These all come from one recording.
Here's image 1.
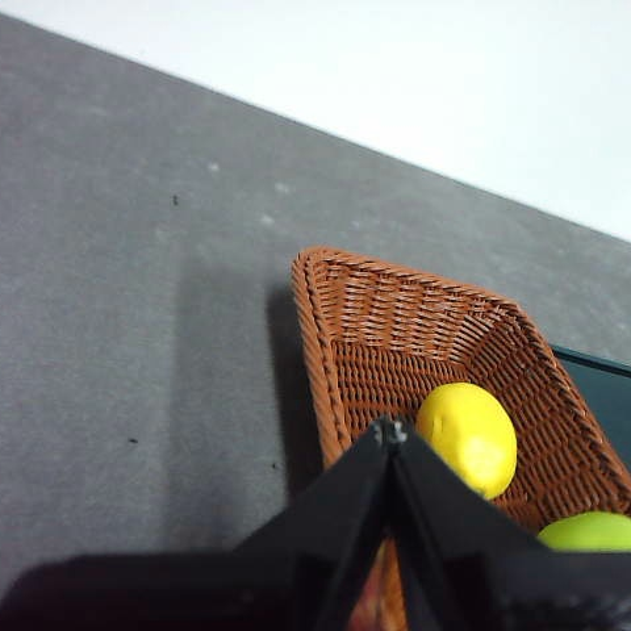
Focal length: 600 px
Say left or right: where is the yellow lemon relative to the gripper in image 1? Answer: Right.
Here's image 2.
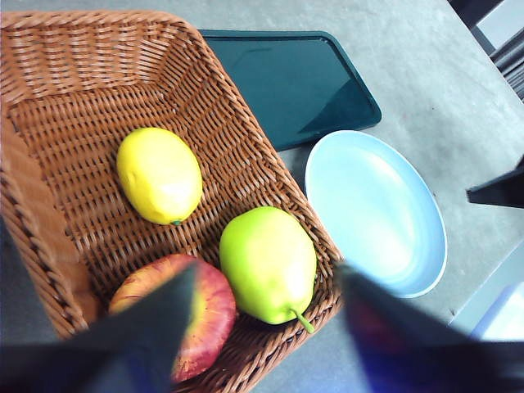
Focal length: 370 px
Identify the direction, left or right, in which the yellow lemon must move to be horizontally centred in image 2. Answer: Right.
